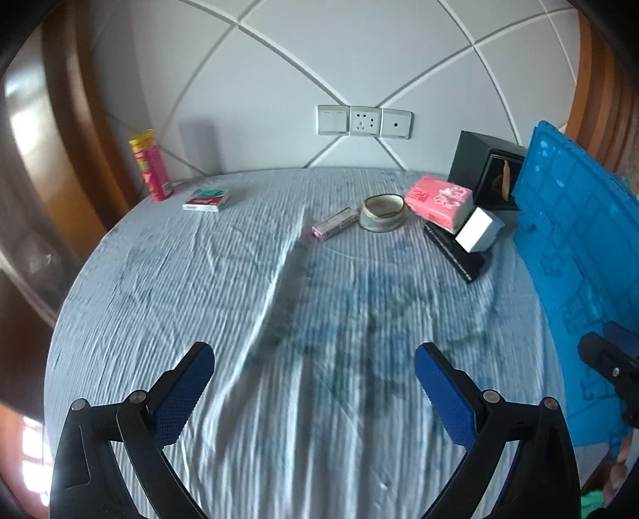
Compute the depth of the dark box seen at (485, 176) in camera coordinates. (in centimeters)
43.1cm
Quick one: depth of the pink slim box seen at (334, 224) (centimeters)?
44.2cm
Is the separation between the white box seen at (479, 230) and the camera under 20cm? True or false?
false
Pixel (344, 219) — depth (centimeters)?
45.0cm
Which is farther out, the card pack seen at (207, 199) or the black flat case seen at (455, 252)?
the card pack
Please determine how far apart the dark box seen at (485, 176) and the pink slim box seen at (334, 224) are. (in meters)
0.371m
